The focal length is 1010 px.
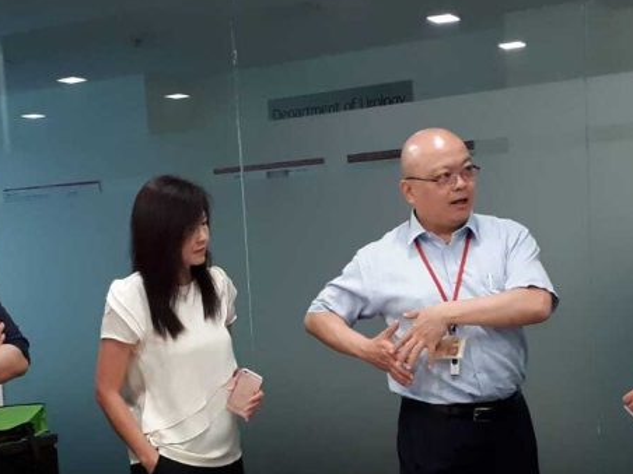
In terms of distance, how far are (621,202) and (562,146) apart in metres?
0.31

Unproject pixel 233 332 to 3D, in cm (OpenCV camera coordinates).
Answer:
(-38, 44, 458)

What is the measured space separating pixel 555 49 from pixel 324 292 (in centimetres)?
143

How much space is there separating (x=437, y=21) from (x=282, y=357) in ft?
5.12

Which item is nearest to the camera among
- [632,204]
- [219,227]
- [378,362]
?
[378,362]

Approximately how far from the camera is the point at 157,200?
9.94 feet

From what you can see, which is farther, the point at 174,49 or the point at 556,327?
the point at 174,49

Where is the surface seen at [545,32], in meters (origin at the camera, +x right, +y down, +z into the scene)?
(0.86, -0.76, 3.89)

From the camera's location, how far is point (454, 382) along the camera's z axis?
290 cm

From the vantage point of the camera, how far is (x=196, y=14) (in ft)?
15.5

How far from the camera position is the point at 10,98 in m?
5.24

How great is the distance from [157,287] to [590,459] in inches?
72.1

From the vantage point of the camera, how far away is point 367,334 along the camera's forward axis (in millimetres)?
4250

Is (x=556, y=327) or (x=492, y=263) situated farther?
(x=556, y=327)

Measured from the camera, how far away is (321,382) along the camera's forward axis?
4.37m

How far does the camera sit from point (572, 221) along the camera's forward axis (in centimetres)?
382

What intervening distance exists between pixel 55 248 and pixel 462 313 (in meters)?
2.85

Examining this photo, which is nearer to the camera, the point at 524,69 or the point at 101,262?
the point at 524,69

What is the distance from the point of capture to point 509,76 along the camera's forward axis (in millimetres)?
3968

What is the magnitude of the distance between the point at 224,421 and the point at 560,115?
5.82 ft

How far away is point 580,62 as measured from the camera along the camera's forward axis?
12.5ft

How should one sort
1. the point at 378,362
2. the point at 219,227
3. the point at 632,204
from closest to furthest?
1. the point at 378,362
2. the point at 632,204
3. the point at 219,227

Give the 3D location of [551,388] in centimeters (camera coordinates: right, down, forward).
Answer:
(91, 59, 386)
